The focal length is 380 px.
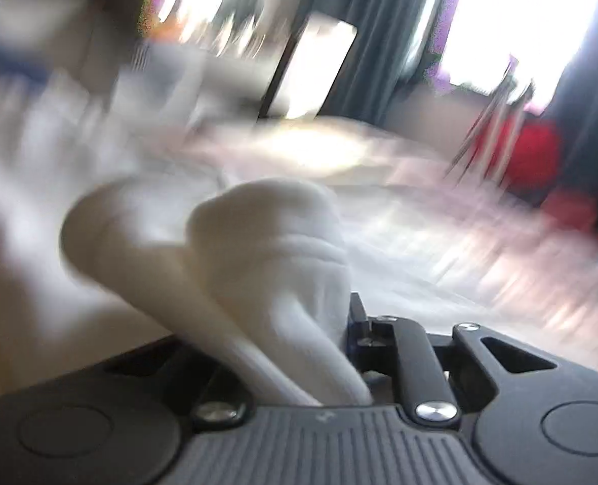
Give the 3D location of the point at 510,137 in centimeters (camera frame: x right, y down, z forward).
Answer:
(78.8, -38.9, 122.0)

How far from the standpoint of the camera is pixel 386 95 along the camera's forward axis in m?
1.799

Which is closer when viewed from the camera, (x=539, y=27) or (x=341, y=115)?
(x=539, y=27)

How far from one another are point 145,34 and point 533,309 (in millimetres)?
1300

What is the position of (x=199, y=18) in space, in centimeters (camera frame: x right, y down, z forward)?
(-49.4, -104.8, 153.0)

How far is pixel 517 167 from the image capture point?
125.1 centimetres

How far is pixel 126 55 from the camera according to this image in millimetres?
1047

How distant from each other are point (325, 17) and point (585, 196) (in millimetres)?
1664

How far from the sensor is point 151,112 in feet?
4.070

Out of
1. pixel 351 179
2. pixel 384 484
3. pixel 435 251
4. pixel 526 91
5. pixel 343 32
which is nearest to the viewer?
pixel 384 484

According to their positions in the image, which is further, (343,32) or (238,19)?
(238,19)

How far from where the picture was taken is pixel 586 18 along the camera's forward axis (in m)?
1.093

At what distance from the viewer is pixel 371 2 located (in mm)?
1710

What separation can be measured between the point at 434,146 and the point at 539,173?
2.213 feet

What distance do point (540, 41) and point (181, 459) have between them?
2.018 m

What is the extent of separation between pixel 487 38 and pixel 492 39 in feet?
0.099

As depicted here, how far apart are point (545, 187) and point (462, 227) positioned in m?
1.104

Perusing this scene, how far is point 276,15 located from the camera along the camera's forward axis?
6.160 ft

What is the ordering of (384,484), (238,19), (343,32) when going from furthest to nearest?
(238,19), (343,32), (384,484)

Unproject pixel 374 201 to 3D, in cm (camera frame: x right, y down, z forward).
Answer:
(10.0, -5.5, 49.3)

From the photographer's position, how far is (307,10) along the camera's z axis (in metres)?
1.932

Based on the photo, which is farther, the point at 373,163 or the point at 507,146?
the point at 507,146

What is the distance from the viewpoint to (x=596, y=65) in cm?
112.6
